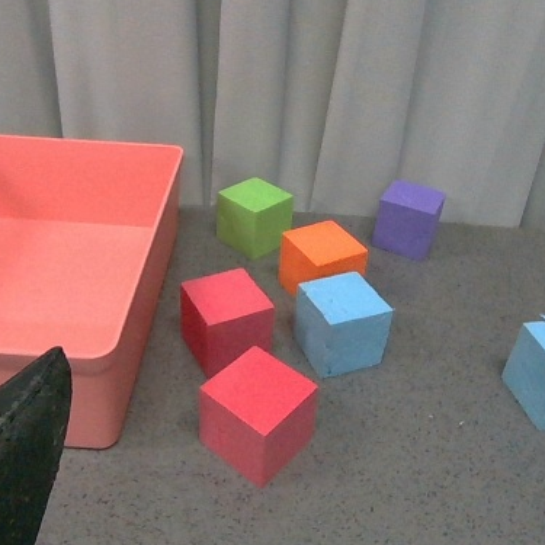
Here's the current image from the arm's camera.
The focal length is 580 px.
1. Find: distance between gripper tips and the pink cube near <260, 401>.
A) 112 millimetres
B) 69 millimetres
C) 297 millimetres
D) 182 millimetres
C
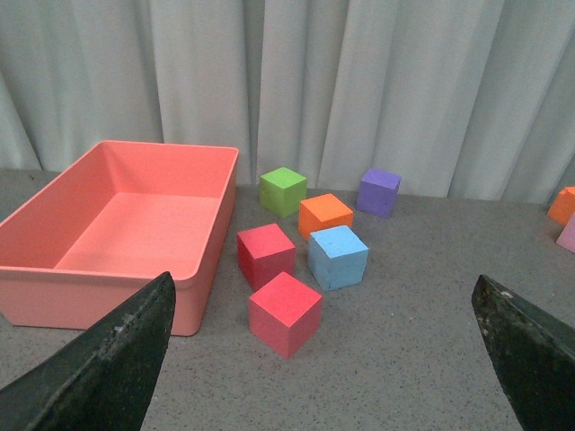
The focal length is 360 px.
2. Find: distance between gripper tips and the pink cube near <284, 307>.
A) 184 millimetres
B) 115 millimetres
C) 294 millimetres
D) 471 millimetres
C
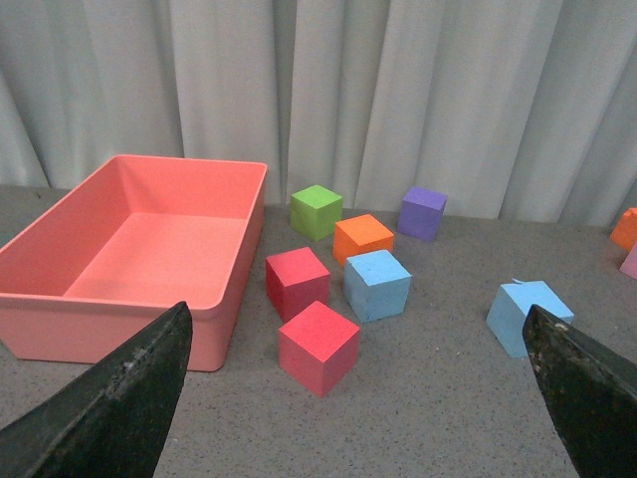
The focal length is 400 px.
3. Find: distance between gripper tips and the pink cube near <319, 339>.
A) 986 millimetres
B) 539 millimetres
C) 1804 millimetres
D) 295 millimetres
D
